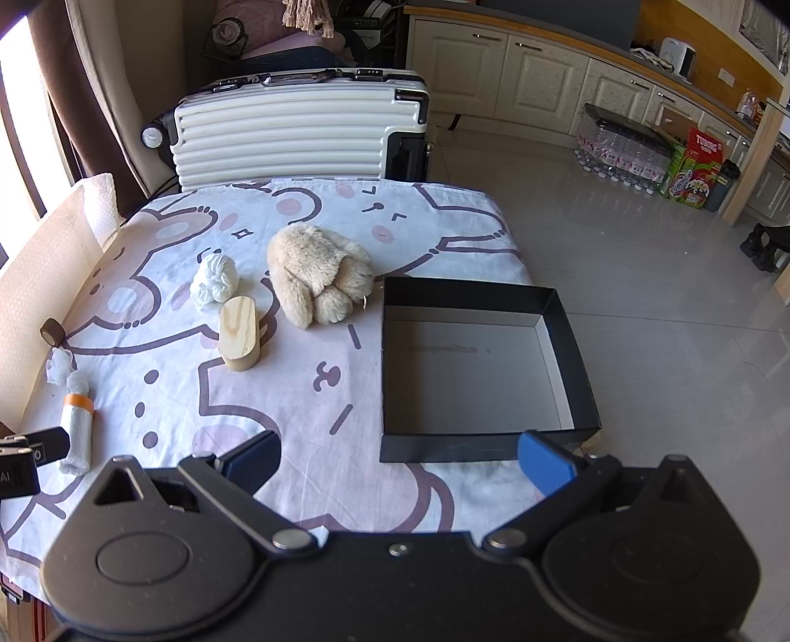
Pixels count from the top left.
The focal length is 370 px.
Query: Swinging the camera left or right: which one points it more at the white yarn ball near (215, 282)?
Result: left
Query: From a fixed spot the same distance from both, which of the white ribbed suitcase near (358, 123) or the oval wooden block near (240, 335) would need more zoom to fill the frame?
Result: the oval wooden block
Query: In photo terms, if a rope tied to the oval wooden block near (240, 335) is pulled rightwards, does the oval wooden block near (240, 335) move toward the centre or away from the centre?
Result: toward the centre
